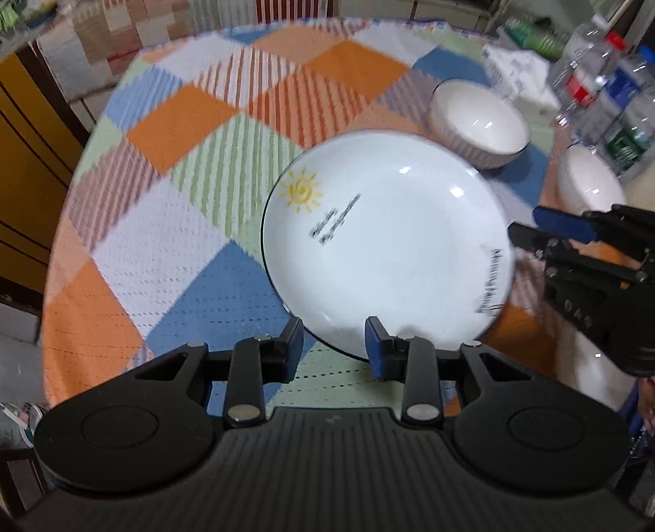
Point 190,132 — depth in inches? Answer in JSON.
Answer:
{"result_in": 12.9}
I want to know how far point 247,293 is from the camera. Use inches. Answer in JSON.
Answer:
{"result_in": 10.1}
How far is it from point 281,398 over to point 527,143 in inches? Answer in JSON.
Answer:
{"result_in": 13.9}
